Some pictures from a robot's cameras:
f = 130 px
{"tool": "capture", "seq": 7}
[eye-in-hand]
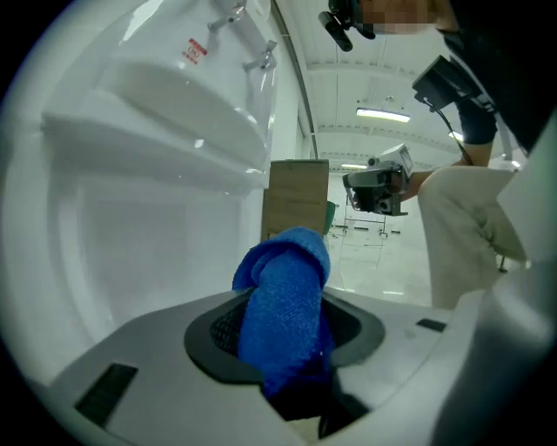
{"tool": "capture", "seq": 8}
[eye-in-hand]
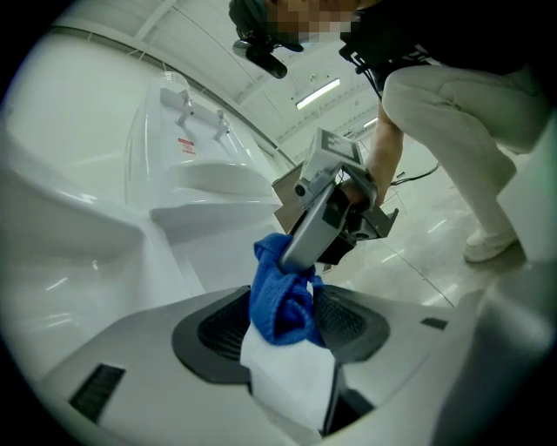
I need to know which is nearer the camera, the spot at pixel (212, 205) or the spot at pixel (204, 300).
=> spot at pixel (204, 300)
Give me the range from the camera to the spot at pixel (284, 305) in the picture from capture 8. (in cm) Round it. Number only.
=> 8
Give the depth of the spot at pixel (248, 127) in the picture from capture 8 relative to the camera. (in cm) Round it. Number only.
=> 241
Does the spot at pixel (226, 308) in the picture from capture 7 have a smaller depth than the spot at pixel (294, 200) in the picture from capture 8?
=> yes
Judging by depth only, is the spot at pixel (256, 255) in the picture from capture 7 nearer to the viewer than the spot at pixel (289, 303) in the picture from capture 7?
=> no
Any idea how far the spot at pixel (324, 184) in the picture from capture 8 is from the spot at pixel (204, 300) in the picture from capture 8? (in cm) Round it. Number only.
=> 15
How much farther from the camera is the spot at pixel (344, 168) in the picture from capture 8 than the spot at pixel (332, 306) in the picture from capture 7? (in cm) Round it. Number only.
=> 5
